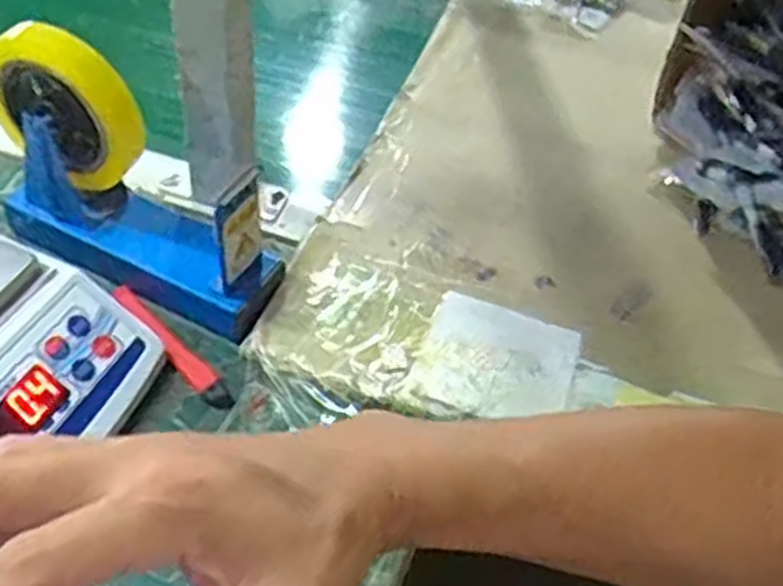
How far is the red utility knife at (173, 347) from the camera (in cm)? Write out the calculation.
Edge pixels: (113, 289), (231, 407)
True size across the view ≈ 11.1 cm
Size in the image = √((231 - 113)² + (407 - 289)²) = 167 px
Focal length ≈ 890 px
Depth = focal length × true size / size in the image = 890 × 11.1 / 167 = 59.2 cm
